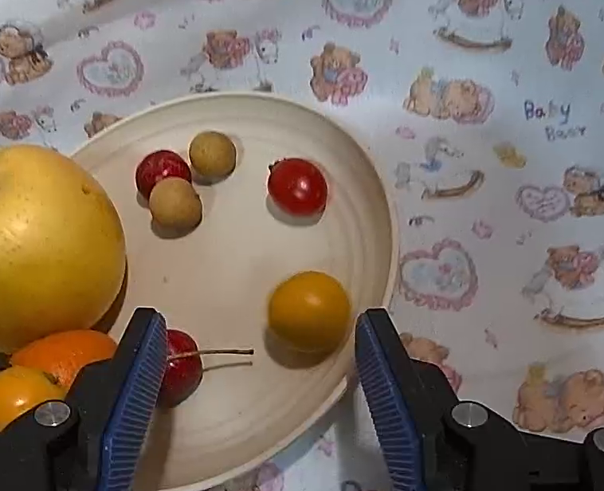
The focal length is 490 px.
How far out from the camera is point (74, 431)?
0.241 feet

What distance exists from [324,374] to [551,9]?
0.703 feet

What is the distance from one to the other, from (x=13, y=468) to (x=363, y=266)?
0.475 ft

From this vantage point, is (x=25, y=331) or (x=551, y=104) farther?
(x=551, y=104)

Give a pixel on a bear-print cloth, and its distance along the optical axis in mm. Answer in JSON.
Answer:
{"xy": [541, 135], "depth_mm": 242}

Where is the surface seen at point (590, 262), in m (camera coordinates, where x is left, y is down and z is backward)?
(-0.123, 0.010, -0.183)

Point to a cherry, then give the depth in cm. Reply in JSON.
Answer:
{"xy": [182, 366], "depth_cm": 16.8}

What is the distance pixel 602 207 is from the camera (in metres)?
0.202

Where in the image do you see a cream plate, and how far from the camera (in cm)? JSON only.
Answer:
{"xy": [230, 262], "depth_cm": 20.8}

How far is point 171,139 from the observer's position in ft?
0.808

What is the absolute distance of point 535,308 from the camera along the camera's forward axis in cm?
17.8

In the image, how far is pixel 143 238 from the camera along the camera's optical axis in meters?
0.224

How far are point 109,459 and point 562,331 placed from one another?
165 mm

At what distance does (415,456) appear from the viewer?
0.077 meters

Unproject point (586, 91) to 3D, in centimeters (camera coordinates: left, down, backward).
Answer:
(-16.6, -8.3, -23.8)

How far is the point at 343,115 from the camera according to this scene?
0.251 metres

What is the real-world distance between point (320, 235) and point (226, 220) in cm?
4.5

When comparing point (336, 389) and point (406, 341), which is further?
point (406, 341)

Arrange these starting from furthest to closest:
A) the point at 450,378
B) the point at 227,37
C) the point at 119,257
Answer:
the point at 227,37 → the point at 119,257 → the point at 450,378

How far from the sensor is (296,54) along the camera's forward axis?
0.780 feet

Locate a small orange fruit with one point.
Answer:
(19, 398)

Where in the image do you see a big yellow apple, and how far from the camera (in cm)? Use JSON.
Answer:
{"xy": [25, 246], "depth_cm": 14.5}
